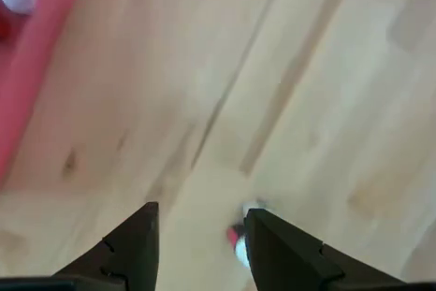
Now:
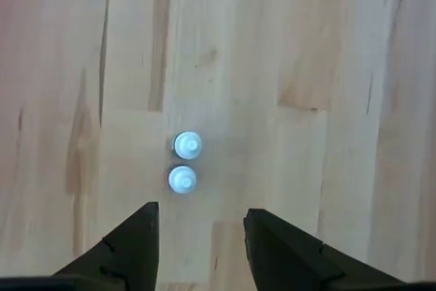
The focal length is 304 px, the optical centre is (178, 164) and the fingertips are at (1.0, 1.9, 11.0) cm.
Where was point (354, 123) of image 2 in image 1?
[397, 239]
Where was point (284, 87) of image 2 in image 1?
[357, 190]
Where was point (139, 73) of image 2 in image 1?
[244, 135]
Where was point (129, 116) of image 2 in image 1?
[219, 170]
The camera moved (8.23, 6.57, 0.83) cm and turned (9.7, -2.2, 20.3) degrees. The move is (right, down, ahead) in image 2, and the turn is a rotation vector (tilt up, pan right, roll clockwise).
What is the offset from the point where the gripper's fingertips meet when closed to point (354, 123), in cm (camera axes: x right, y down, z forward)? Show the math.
In image 1: (397, 239)
Lens distortion: small
Corrected for the turn = (397, 239) rotated by (-9.7, 2.2, -20.3) degrees = (446, 208)
Parallax in x = 446 - 354 = 92 px
Pixels from centre = 446 - 178 = 268 px
Depth = (focal length * move right - pixels from centre * move ahead) / parallax = (304 * 8.23 - 268 * 0.83) / 92 = (2501.92 - 222.44) / 92 = 2279.48 / 92 = 24.8 cm
Right of the camera: about 14.5 cm
Down from the camera: about -3.4 cm
From the fingertips = (right, down, depth) - fingertips = (14.5, -3.4, 24.8) - (1.0, 1.9, 11.0) = (13.5, -5.3, 13.8) cm
Between the fingers? no
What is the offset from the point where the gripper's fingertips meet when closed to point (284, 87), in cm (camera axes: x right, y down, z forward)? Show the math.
In image 1: (357, 190)
Lens distortion: small
Corrected for the turn = (357, 190) rotated by (-9.7, 2.2, -20.3) degrees = (382, 174)
Parallax in x = 382 - 284 = 98 px
Pixels from centre = 382 - 178 = 204 px
Depth = (focal length * move right - pixels from centre * move ahead) / parallax = (304 * 8.23 - 204 * 0.83) / 98 = (2501.92 - 169.32) / 98 = 2332.6 / 98 = 23.8 cm
Right of the camera = (x - centre x) * depth / focal length = (284 - 178) * 23.8 / 304 = 8.3 cm
Down from the camera = (y - centre y) * depth / focal length = (87 - 164) * 23.8 / 304 = -6.0 cm
From the fingertips = (right, down, depth) - fingertips = (8.3, -6.0, 23.8) - (1.0, 1.9, 11.0) = (7.3, -7.9, 12.8) cm
Between the fingers? no
